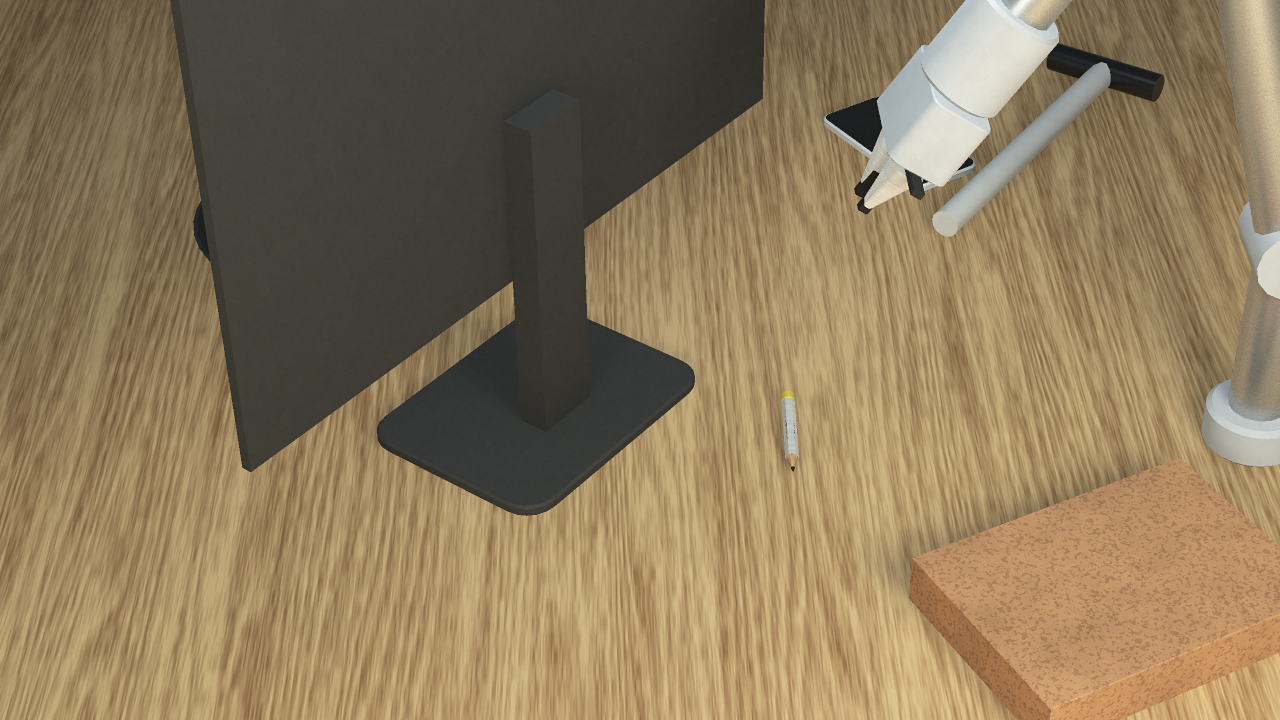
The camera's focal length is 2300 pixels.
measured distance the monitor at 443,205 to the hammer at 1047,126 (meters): 0.71
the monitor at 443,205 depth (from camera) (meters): 1.61
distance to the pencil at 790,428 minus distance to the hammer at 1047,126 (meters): -0.32
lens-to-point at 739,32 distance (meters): 1.85
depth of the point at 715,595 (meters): 1.64
